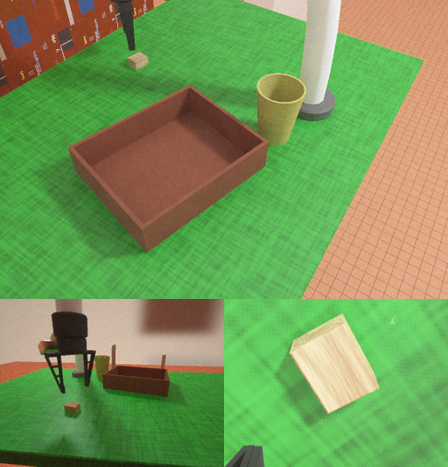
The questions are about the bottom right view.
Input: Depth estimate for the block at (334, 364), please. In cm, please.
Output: 12.7 cm
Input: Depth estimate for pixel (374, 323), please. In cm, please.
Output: 14.0 cm
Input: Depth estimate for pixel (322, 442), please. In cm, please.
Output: 16.3 cm
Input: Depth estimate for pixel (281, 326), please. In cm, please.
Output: 13.9 cm
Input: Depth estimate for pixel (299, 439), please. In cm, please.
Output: 16.2 cm
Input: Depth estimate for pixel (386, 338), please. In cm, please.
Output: 14.2 cm
